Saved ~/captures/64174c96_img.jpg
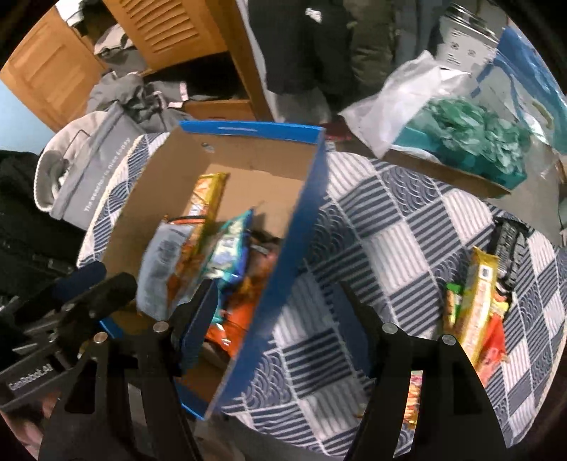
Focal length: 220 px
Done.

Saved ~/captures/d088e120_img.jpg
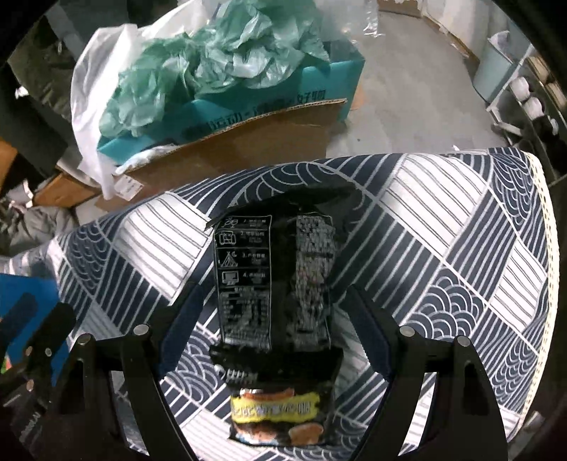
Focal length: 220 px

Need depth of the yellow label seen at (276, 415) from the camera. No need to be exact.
Approximately 11 centimeters.
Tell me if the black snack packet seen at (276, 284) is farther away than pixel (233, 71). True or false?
False.
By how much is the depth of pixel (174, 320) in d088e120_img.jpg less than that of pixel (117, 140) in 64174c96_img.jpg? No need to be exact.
36 centimeters.
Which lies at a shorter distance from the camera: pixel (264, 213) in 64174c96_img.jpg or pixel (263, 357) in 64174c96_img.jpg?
Pixel (263, 357) in 64174c96_img.jpg.
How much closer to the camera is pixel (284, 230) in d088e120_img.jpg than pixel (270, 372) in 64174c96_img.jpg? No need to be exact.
11 centimeters.
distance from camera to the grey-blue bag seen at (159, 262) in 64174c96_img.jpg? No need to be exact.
Approximately 23 centimeters.
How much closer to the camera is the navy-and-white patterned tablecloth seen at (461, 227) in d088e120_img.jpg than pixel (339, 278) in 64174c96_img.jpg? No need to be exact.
12 centimeters.
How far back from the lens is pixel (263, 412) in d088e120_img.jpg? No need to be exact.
Approximately 11 centimeters.
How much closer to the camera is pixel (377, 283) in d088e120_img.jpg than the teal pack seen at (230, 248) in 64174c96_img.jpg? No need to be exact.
11 centimeters.
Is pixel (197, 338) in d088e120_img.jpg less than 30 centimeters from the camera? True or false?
True.
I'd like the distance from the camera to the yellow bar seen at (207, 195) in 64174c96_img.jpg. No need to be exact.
Approximately 31 centimeters.
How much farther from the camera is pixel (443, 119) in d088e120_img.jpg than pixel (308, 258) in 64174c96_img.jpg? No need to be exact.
25 centimeters.
